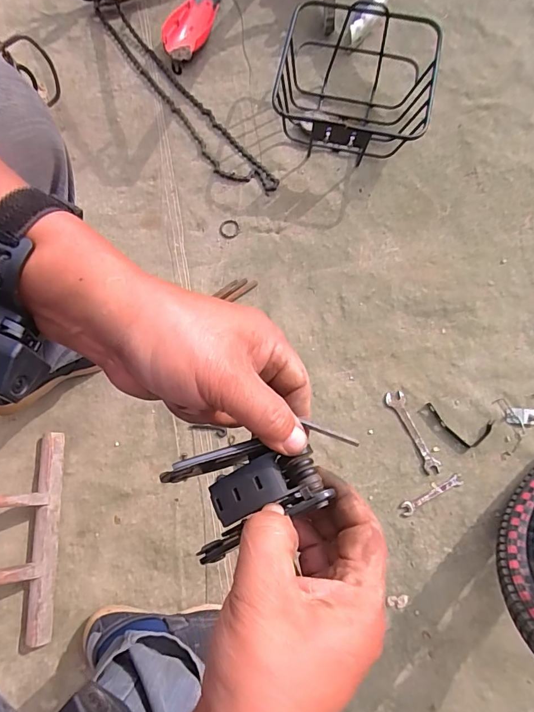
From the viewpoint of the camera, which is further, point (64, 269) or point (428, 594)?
point (428, 594)

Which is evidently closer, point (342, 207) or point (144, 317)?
point (144, 317)

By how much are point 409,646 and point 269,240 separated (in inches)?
28.31

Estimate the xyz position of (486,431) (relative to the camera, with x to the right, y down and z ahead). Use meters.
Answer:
(0.367, 0.131, 0.728)

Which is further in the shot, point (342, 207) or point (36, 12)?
point (36, 12)

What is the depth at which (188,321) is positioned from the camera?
207mm

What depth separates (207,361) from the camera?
0.203m

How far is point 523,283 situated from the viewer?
2.588 feet

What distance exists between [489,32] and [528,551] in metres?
0.937

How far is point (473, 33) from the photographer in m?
0.874

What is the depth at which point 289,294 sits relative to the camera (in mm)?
768

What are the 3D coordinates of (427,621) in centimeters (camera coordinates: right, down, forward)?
(25.1, 42.3, 65.5)

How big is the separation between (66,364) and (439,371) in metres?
0.622

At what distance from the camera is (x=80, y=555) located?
0.647 m

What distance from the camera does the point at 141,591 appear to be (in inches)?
25.24

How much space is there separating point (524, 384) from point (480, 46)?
0.657 metres

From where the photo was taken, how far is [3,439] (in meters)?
0.679

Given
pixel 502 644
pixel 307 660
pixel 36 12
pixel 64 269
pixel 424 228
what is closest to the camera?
pixel 307 660

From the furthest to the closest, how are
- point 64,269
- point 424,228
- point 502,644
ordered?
point 424,228 > point 502,644 > point 64,269

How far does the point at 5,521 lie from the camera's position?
0.645 meters

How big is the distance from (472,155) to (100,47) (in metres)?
0.772

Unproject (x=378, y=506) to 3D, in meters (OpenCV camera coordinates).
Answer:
(0.181, 0.251, 0.689)

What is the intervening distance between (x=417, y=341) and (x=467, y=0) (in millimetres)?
677
